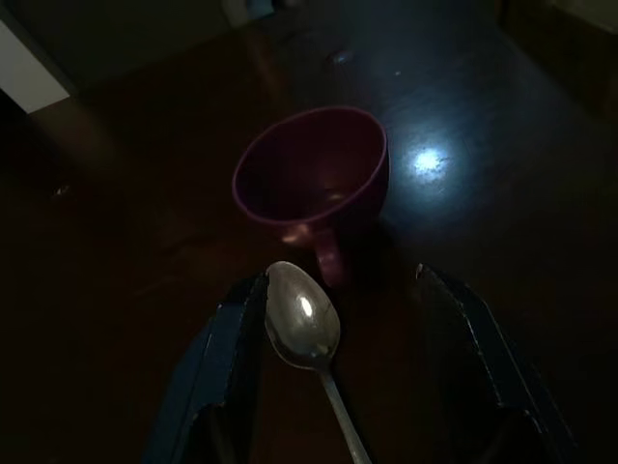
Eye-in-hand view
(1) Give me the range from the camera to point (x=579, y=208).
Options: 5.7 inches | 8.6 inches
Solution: 8.6 inches
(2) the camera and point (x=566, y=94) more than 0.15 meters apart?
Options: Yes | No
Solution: Yes
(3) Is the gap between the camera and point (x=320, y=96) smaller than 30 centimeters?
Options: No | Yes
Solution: No
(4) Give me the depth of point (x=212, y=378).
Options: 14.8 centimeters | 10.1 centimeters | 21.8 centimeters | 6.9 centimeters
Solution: 6.9 centimeters
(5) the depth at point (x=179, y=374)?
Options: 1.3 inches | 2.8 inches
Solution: 2.8 inches
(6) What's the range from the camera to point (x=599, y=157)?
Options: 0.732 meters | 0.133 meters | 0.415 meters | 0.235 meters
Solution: 0.235 meters
